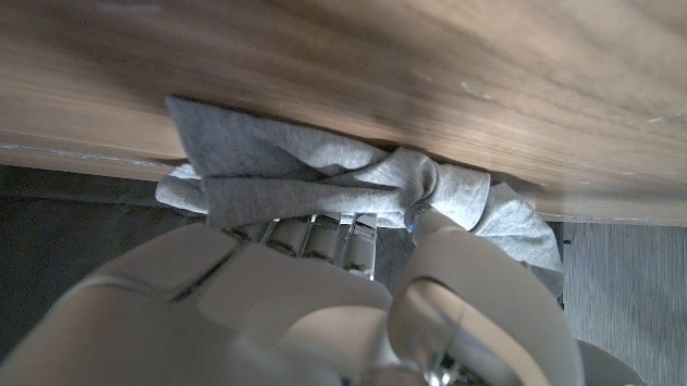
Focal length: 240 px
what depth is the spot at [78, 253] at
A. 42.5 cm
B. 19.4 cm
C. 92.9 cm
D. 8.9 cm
A.
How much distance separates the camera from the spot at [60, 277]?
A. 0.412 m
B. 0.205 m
A.
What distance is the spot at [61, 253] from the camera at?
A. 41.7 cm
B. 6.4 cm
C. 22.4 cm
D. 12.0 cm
A.
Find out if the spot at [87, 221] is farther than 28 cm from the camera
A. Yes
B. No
A.
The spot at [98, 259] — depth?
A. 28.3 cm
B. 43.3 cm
B.
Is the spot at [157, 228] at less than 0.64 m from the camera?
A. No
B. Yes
B.
